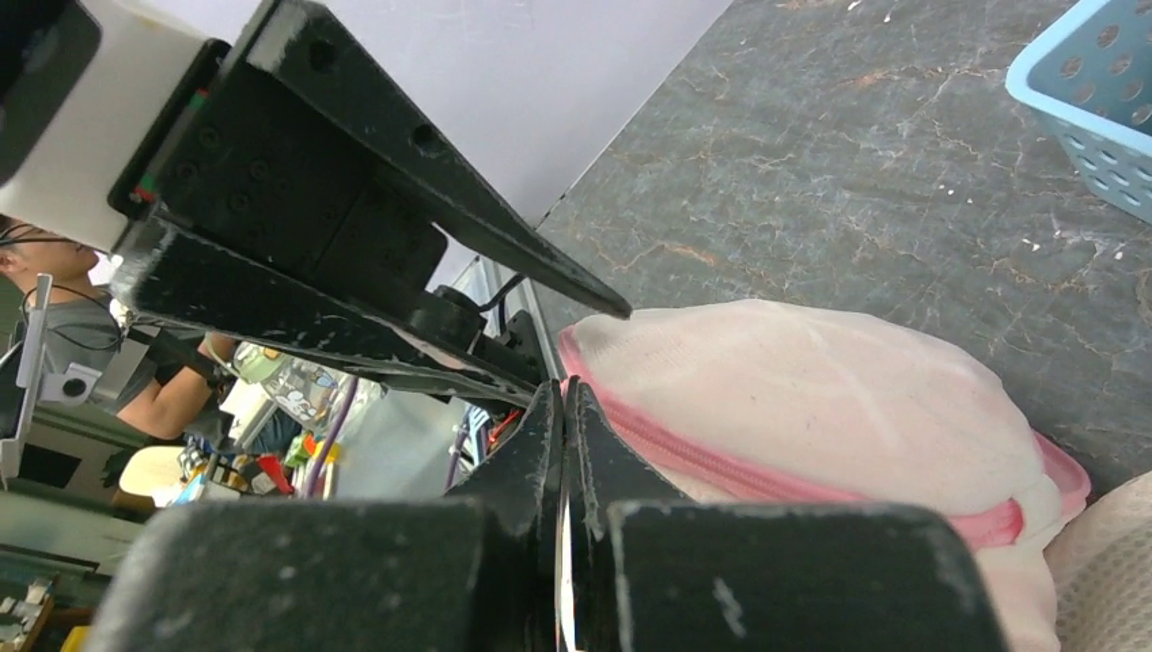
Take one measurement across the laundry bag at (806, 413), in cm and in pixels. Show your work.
Physical size ≈ 17.4 cm
Opposite edges: (598, 315), (1058, 532)
Size in the image = √((1058 - 598)² + (532 - 315)²) = 509 px
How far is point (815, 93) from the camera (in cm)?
45.1
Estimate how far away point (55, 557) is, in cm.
426.8
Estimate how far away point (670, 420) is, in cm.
16.4
